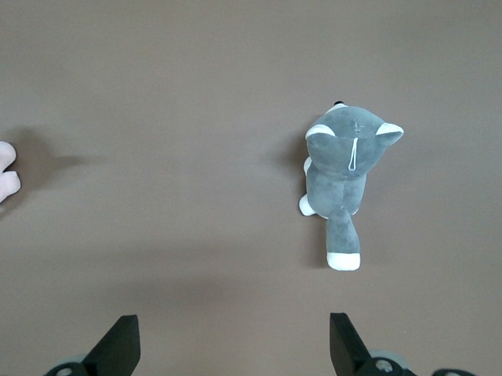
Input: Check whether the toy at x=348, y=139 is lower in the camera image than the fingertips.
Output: no
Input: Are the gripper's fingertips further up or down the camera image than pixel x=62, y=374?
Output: up
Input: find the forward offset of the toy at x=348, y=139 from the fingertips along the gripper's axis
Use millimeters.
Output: 307 mm
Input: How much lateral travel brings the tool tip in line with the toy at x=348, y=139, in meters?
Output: right by 0.144 m
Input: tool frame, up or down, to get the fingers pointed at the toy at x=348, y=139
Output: up
